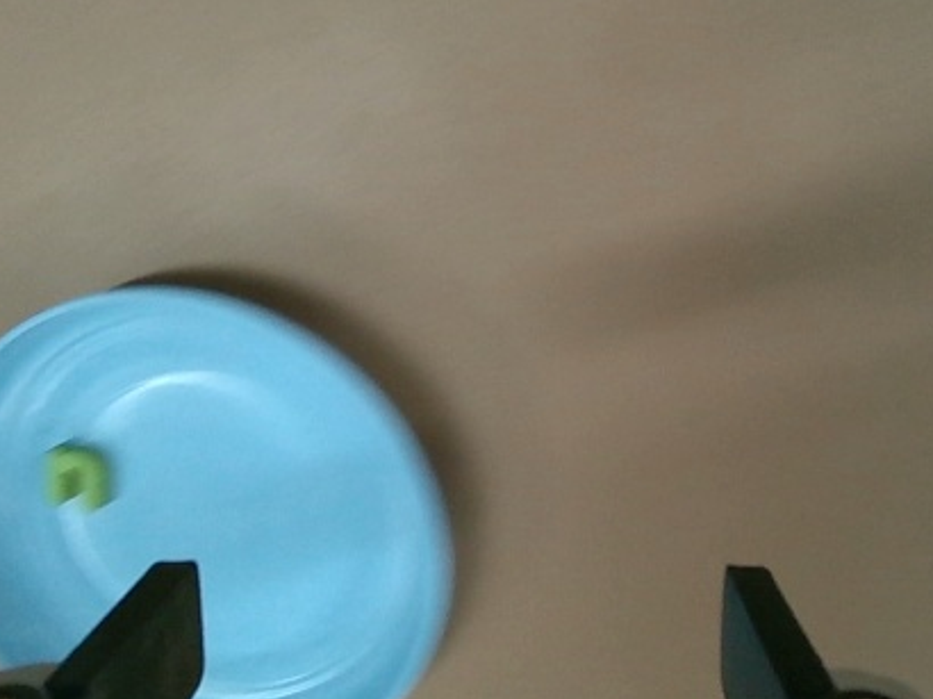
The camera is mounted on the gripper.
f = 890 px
The small green letter is how far from the camera?
343 mm
gripper aperture needed for the small green letter?
26 mm
In the actual world, the small green letter located at (x=73, y=472) is how far from the sky blue plate located at (x=271, y=599)?
92 mm
